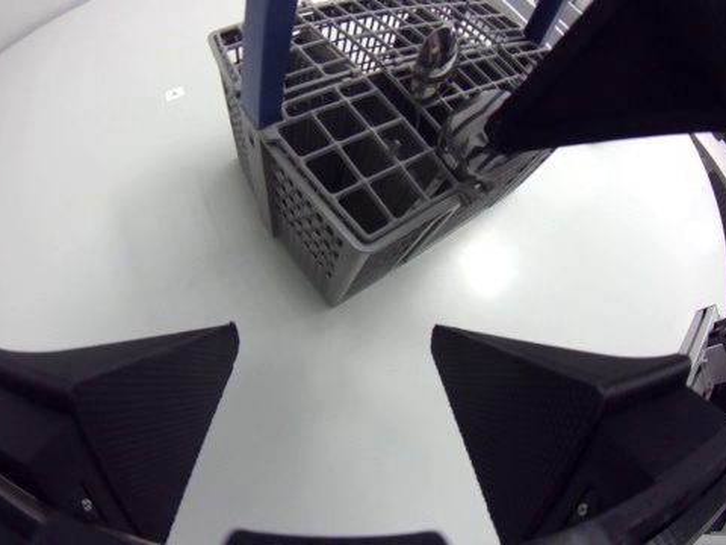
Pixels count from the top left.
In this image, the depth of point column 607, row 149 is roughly 36 cm.
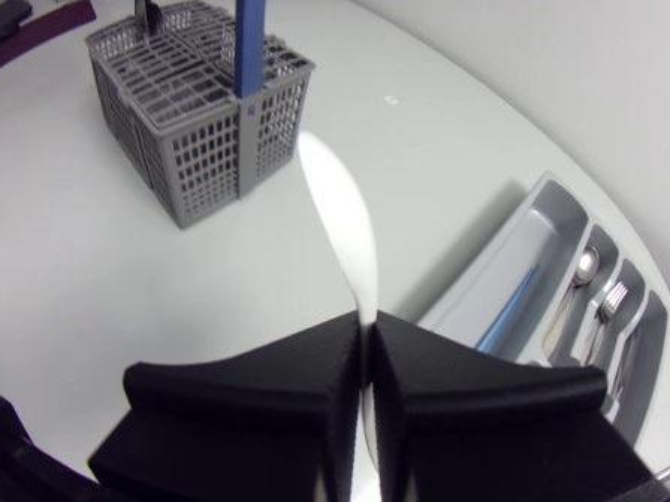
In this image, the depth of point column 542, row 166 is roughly 47 cm.
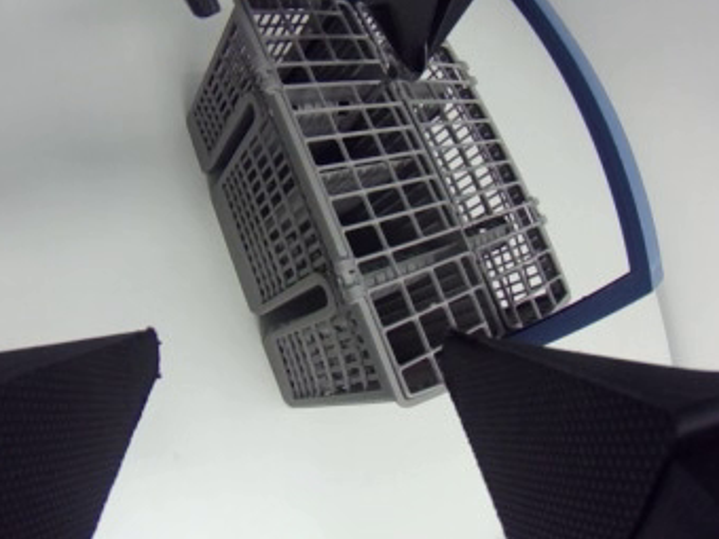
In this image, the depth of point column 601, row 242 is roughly 56 cm.
